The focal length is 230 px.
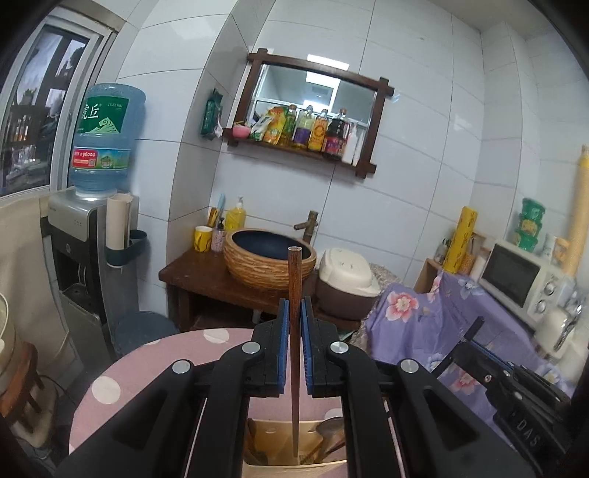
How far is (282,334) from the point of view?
0.091 metres

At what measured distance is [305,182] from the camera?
3.593ft

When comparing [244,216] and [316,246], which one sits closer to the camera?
[244,216]

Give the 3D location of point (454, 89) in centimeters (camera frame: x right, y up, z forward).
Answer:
(98.3, 97.2, 86.7)

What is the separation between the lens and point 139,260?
80.4 cm

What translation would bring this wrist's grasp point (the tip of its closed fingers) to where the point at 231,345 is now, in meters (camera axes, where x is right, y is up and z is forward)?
(-0.163, -0.220, 0.396)

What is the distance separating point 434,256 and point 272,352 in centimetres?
140.1

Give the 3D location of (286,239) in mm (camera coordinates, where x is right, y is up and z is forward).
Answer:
(-40, 33, 1076)

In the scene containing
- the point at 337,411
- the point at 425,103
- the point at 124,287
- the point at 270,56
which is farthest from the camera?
the point at 425,103

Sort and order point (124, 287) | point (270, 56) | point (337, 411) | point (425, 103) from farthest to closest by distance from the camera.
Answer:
point (425, 103)
point (270, 56)
point (124, 287)
point (337, 411)

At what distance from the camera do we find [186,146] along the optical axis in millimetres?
720

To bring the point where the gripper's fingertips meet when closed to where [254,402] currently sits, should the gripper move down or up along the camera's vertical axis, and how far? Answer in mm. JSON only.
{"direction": "down", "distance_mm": 288}

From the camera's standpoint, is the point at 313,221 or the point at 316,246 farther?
the point at 316,246

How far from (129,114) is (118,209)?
33.3 cm

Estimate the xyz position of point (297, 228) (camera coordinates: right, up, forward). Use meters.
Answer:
(0.010, 0.080, 1.010)

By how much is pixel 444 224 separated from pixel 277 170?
1012mm

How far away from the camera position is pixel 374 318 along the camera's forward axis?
2.599 ft

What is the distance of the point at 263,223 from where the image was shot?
115.9 centimetres

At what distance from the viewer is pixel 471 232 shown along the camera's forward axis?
91.5 cm

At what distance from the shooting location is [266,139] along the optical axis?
0.953 m

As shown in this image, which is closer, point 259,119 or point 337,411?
point 337,411

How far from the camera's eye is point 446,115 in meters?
0.934

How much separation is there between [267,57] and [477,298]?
1524 millimetres

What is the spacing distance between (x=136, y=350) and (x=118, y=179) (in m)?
0.579

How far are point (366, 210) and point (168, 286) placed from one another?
1.014 m

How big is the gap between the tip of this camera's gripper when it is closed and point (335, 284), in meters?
0.616

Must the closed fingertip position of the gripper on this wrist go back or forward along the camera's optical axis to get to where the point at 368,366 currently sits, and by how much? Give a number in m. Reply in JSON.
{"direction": "back", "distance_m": 0.063}
